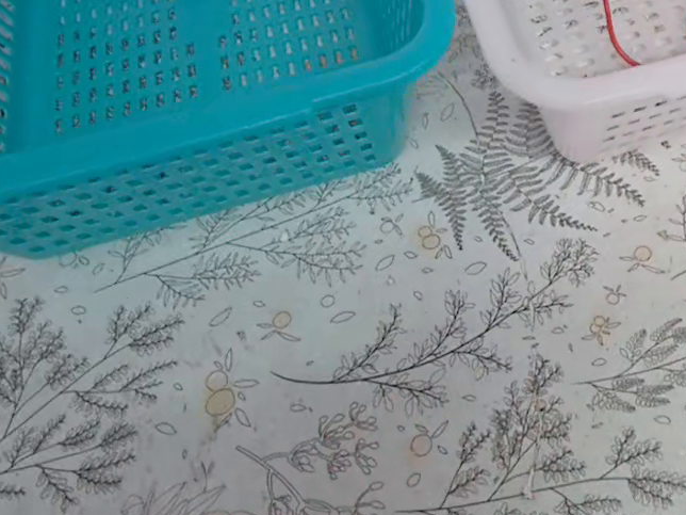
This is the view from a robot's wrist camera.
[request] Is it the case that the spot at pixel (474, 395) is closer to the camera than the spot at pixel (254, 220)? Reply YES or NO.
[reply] YES
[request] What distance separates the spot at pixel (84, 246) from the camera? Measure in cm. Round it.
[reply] 40
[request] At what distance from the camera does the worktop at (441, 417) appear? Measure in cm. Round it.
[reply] 33
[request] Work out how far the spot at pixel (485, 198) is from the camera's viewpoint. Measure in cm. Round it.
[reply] 36
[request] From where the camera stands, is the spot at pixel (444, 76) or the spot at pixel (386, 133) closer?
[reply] spot at pixel (386, 133)
